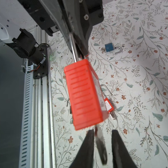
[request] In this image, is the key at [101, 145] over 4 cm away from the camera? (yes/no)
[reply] yes
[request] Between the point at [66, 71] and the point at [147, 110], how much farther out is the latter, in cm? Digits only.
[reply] 20.3
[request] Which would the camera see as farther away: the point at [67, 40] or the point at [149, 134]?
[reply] point at [149, 134]
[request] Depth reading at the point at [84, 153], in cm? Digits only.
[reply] 6.7
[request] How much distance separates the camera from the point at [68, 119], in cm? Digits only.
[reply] 37.0
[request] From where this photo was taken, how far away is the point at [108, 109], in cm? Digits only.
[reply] 31.0
